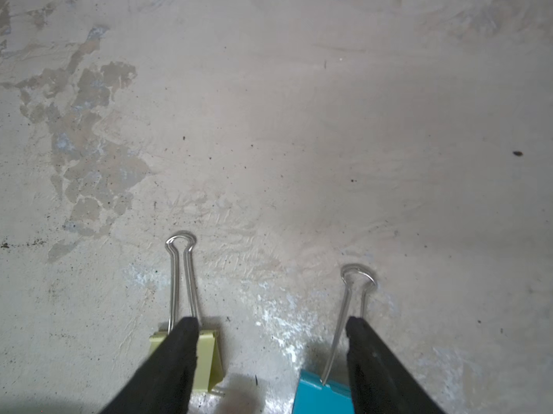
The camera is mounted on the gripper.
Drawing a vertical line through the yellow binder clip located at (210, 373), how many of the teal binder clip located at (321, 397) and the yellow binder clip located at (210, 373) lie strictly to its left in the picture: one or none? none
If the teal binder clip located at (321, 397) were packed so it is in the same image column as the yellow binder clip located at (210, 373), would that mean pushing it right? no
